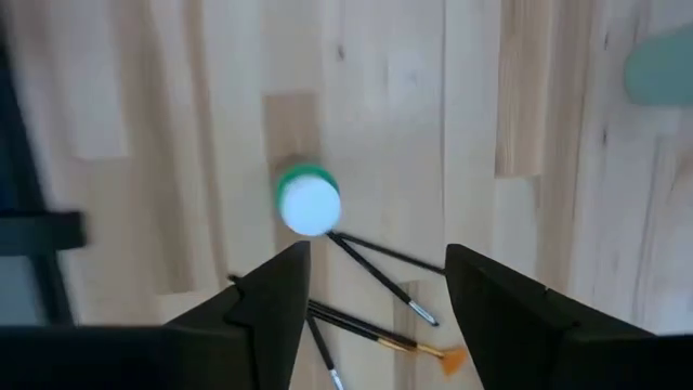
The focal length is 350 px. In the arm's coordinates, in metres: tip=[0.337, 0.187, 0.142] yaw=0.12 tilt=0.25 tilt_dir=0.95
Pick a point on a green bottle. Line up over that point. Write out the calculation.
Green bottle: at (309, 203)
Spot straight below the gripper: (325, 186)
Gap right in the image ≈ -0.018 m
Gap up in the image ≈ 0.006 m, ignoring height (the point only appears below the landing spot because of the viewpoint)
Image right, in the arm's axes = (cos(yaw), sin(yaw)) = (cos(0.12), sin(0.12)) = (0.993, 0.120)
Image up, in the arm's axes = (-sin(yaw), cos(yaw)) = (-0.120, 0.993)
Move = gap right * image right + gap up * image up = -0.018 * (0.993, 0.120) + 0.006 * (-0.120, 0.993) = (-0.019, 0.004) m
Goal = tip + move = (0.337, 0.187) + (-0.019, 0.004) = (0.318, 0.191) m
Length of the move = sqrt((-0.019)^2 + 0.004^2) = 0.019 m
Lined up already (within 0.02 m)? 0.019 < 0.02, so yes
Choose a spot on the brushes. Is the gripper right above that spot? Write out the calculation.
Brushes: at (378, 275)
Spot straight below the gripper: (325, 186)
Gap right in the image ≈ 0.042 m
Gap up in the image ≈ -0.073 m
Image right, in the arm's axes = (cos(yaw), sin(yaw)) = (cos(0.12), sin(0.12)) = (0.993, 0.120)
Image up, in the arm's axes = (-sin(yaw), cos(yaw)) = (-0.120, 0.993)
Move = gap right * image right + gap up * image up = 0.042 * (0.993, 0.120) + (-0.073) * (-0.120, 0.993) = (0.050, -0.067) m
Goal = tip + move = (0.337, 0.187) + (0.050, -0.067) = (0.387, 0.120) m
Length of the move = sqrt(0.050^2 + (-0.067)^2) = 0.084 m
Lined up (within 0.02 m)? 0.084 >= 0.02, so no
